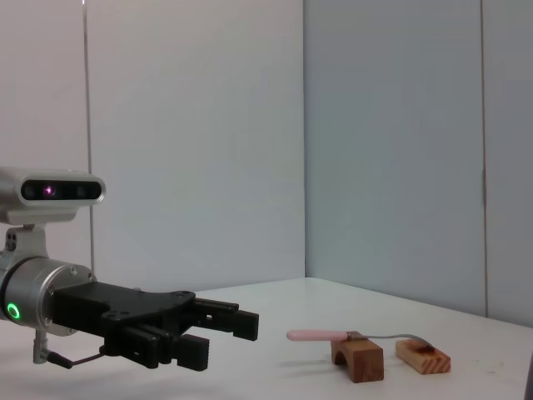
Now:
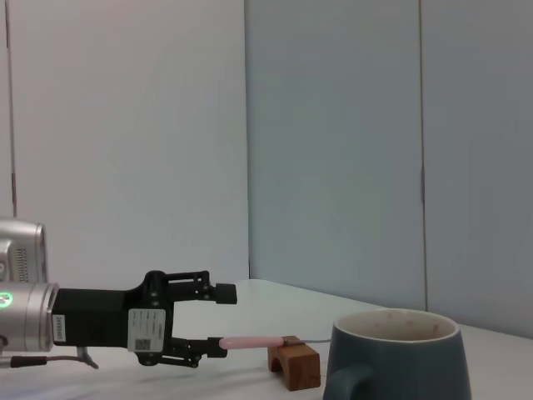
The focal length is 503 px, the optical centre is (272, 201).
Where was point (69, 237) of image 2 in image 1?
[139, 234]
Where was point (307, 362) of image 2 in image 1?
[371, 357]
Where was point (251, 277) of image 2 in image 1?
[306, 275]
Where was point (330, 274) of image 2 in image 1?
[386, 274]
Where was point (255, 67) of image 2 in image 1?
[312, 70]
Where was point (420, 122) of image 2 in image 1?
[482, 124]
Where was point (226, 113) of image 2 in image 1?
[284, 116]
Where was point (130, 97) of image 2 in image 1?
[194, 101]
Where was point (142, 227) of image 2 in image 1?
[205, 225]
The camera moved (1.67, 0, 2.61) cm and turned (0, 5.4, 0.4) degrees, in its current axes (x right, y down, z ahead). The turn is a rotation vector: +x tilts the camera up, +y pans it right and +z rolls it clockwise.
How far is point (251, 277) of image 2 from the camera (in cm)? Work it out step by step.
Match in image 1: (306, 275)
Lens distortion: small
With the camera's turn undone = (306, 275) rotated by (0, -5.4, -0.4) degrees = (259, 275)
Shift in x = 259 - 251 = 8 px, too small to triangulate
Estimated depth: about 100.6 cm
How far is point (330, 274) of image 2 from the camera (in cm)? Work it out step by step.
Match in image 1: (386, 274)
Lens distortion: small
With the camera's turn undone = (386, 274) rotated by (0, -5.4, -0.4) degrees = (338, 272)
Shift in x = 338 - 330 = 8 px, too small to triangulate
Estimated depth: about 83.7 cm
